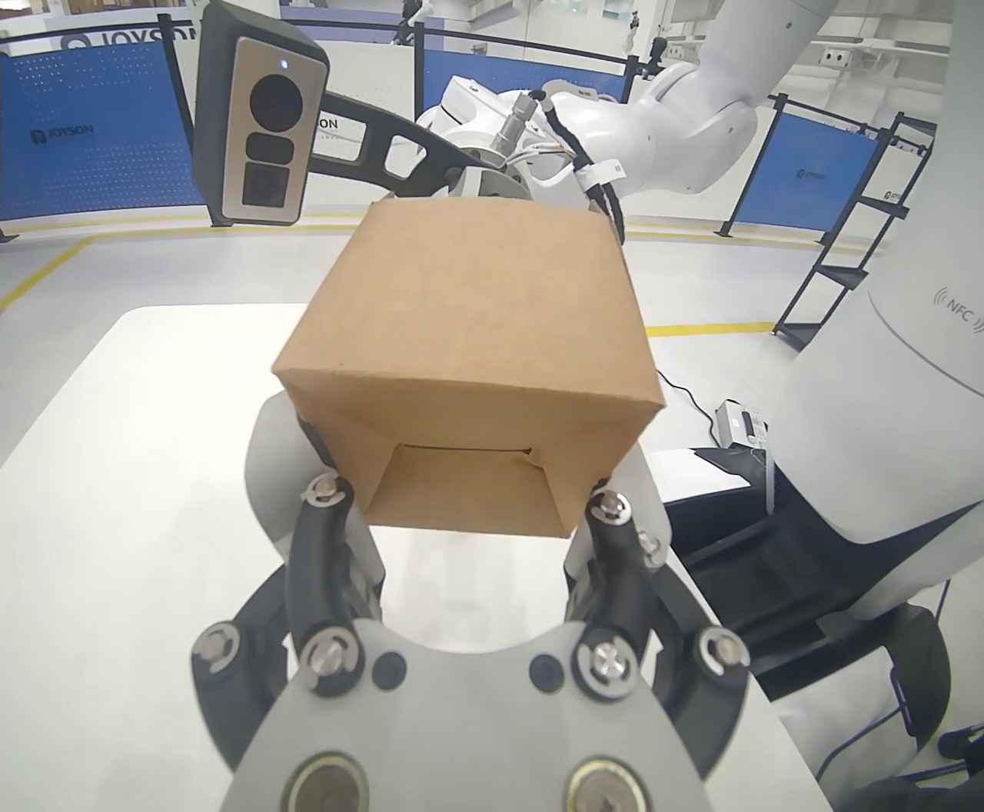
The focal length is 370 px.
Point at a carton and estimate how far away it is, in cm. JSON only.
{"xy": [468, 323], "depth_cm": 8.4}
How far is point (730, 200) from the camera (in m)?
3.191
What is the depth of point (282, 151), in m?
0.131
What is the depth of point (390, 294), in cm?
9.1
